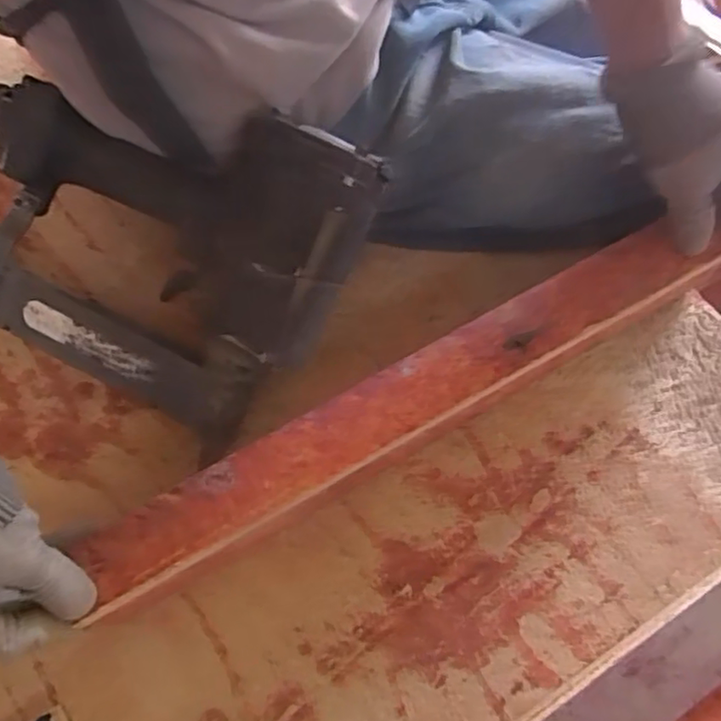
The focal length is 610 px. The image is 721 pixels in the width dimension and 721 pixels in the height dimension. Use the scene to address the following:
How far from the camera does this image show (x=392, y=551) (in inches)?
16.80

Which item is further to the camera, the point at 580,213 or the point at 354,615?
the point at 580,213

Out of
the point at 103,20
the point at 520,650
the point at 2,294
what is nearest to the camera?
the point at 103,20

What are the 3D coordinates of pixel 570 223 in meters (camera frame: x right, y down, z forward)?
(0.163, -0.105, 0.477)

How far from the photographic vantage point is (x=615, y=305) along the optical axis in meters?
0.42

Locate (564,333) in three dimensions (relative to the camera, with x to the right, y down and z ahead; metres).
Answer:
(0.138, -0.017, 0.409)

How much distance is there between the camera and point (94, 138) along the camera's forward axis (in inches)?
16.97

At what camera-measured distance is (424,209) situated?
1.495ft

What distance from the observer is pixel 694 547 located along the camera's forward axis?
419 mm

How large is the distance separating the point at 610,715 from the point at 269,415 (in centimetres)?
30.9

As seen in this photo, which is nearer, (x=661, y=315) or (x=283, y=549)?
(x=283, y=549)

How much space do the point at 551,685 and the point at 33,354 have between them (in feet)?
1.48

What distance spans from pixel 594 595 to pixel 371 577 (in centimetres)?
15.8

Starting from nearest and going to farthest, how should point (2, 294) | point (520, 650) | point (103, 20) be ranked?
point (103, 20) → point (520, 650) → point (2, 294)

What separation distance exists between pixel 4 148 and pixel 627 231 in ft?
1.45

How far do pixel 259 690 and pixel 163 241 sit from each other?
348 millimetres

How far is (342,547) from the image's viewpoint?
431mm

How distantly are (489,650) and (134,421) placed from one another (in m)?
0.31

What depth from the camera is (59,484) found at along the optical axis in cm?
45.6

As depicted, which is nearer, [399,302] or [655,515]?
[655,515]

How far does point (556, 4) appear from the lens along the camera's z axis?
0.58 meters

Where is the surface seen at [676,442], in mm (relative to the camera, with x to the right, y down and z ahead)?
(238, 62, 446)

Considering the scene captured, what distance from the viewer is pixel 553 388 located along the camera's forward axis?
0.46 m
